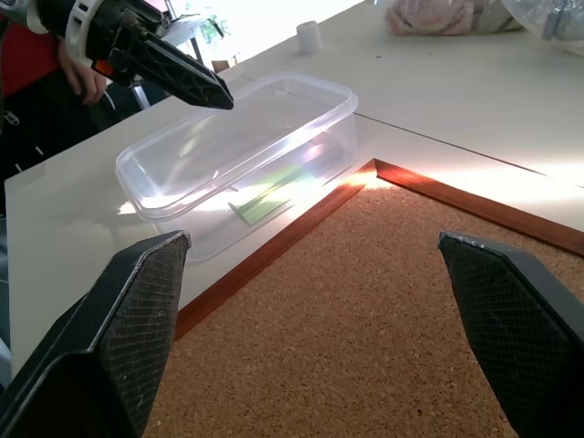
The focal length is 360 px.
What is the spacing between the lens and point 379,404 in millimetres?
173

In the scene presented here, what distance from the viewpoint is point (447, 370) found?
6.89 inches

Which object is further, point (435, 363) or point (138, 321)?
point (435, 363)

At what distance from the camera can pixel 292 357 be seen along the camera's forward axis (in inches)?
8.10

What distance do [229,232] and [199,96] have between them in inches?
4.44

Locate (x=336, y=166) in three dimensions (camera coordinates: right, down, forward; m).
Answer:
(0.044, -0.047, 0.331)

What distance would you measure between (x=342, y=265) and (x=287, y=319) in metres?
0.05

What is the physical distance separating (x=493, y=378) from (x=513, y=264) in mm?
25

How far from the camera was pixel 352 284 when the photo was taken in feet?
0.76

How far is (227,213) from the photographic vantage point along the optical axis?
324 mm

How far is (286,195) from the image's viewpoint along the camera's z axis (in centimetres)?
32.2

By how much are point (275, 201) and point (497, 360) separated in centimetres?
25.8

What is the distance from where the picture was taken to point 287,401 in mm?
188

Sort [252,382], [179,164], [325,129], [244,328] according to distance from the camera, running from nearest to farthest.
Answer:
1. [252,382]
2. [244,328]
3. [325,129]
4. [179,164]

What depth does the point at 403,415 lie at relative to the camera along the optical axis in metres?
0.17

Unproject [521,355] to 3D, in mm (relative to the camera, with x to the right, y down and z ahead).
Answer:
(44, 26, 67)

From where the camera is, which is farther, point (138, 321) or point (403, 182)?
point (403, 182)

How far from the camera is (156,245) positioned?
0.266 ft

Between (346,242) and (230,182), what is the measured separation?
0.09 metres

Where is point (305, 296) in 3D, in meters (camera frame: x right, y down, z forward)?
(0.011, 0.051, 0.235)

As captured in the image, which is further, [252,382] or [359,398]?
[252,382]

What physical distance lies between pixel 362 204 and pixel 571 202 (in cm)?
13.8

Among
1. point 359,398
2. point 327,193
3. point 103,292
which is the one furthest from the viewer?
point 327,193
